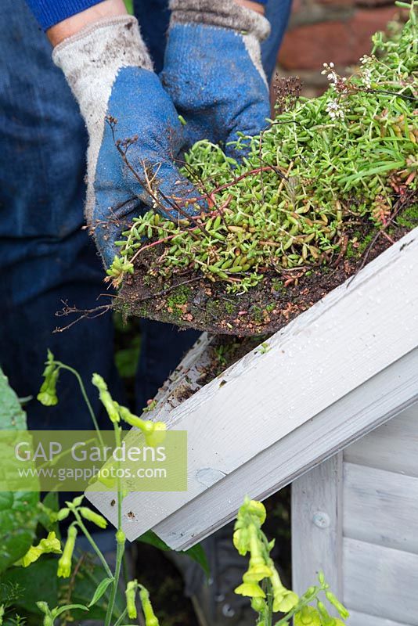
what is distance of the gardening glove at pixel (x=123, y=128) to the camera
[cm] 76.2cm
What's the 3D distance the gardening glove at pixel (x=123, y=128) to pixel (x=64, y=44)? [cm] 10.6cm
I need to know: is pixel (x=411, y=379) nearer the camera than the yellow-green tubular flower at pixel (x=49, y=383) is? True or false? true
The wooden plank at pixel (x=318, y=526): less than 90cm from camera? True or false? true
